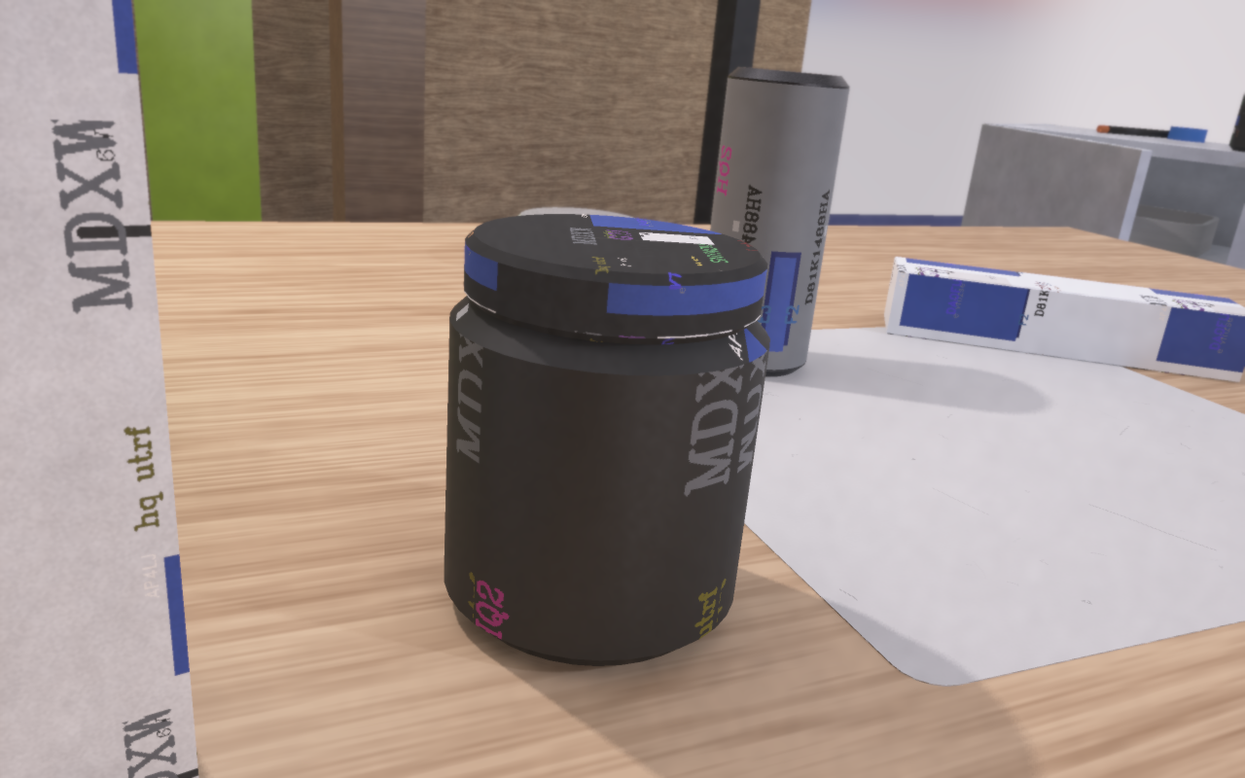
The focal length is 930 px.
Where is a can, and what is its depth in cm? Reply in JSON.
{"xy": [781, 191], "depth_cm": 40.0}
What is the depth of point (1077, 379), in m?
0.472
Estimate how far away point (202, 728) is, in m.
0.190
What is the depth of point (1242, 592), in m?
0.279
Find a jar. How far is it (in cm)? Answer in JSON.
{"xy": [601, 433], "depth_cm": 19.4}
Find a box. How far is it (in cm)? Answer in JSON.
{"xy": [1068, 318], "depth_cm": 49.9}
